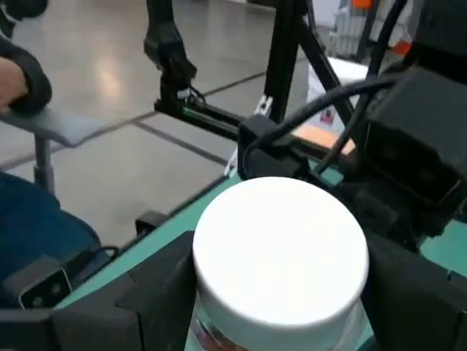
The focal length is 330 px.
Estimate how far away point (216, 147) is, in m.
2.305
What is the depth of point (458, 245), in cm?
44.5
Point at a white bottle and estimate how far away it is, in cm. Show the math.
Position in the image: (279, 247)
Endpoints: (196, 271), (366, 276)
Size in the image = √((366 - 196)² + (276 - 271)²) = 170 px
Real size ≈ 4.2 cm
Distance = focal length · real size / size in the image = 330 · 4.2 / 170 = 8.2 cm
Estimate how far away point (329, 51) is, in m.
2.436
